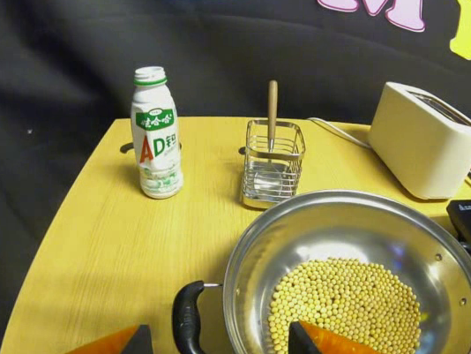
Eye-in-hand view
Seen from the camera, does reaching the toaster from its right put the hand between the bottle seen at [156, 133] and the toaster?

No

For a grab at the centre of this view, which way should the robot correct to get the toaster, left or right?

Right

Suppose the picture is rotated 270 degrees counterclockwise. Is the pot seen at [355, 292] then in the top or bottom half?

Bottom

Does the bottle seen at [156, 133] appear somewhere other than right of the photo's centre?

Yes

